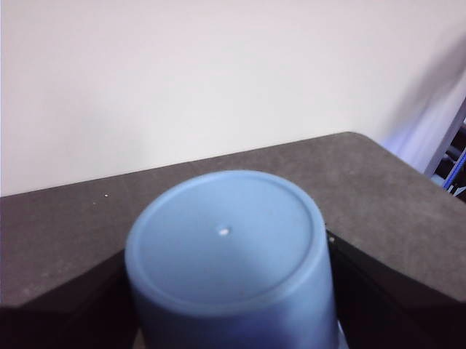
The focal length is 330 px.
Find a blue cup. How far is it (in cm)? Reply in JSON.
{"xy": [227, 254], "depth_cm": 8.7}
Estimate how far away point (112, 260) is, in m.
0.103
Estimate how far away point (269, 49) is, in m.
0.692
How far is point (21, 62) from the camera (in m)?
0.508
